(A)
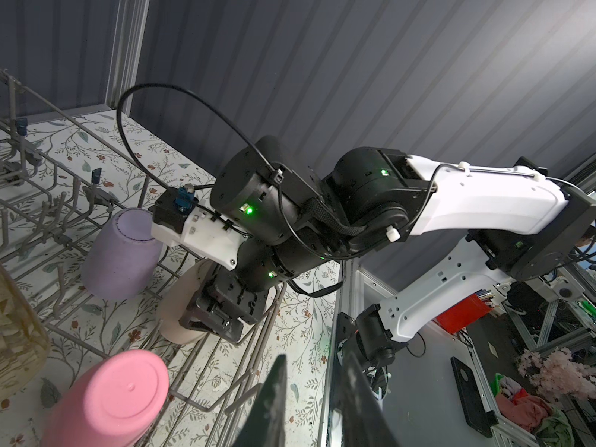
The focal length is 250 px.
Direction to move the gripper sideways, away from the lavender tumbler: right.
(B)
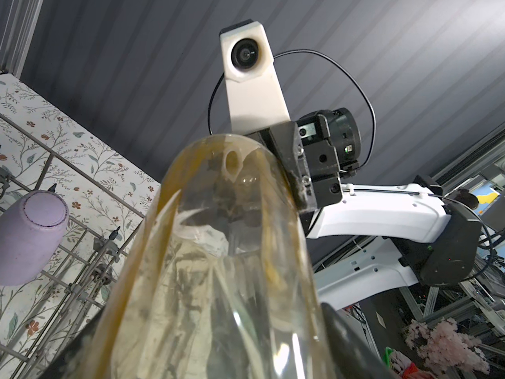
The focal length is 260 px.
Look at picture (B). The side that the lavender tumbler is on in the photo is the left.
